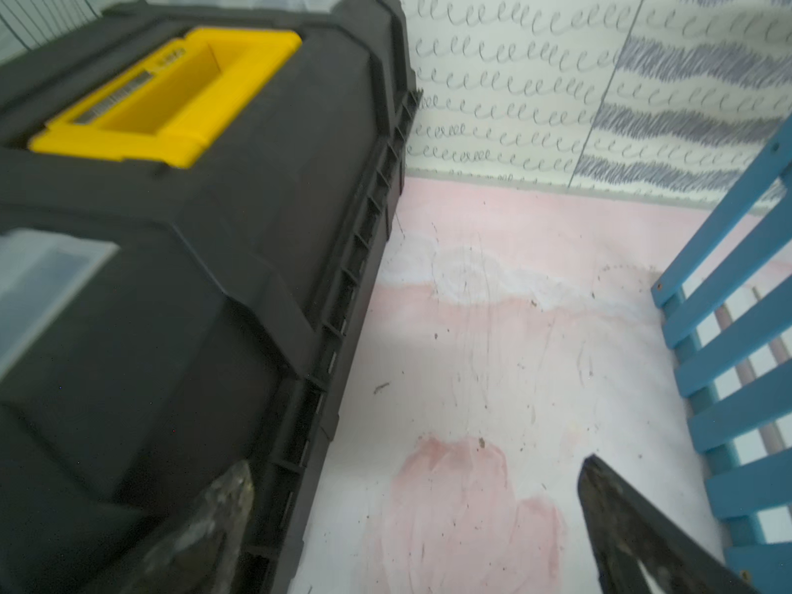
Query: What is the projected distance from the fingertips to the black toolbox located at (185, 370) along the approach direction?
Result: Approx. 1 cm
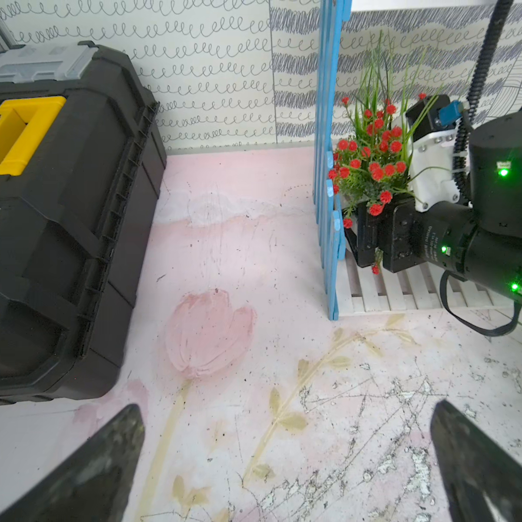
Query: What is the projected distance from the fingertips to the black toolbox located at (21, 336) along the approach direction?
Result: Approx. 10 cm
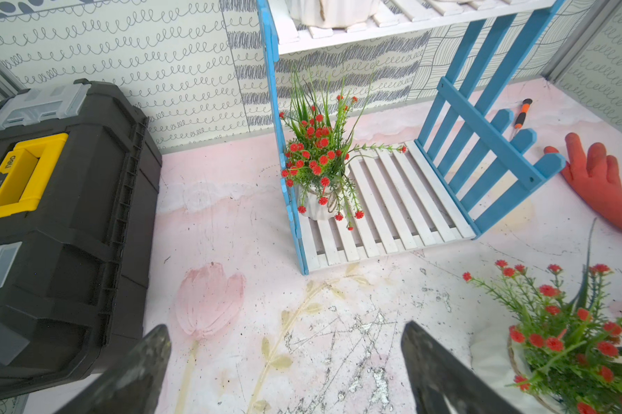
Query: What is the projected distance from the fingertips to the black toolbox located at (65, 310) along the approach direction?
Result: Approx. 9 cm
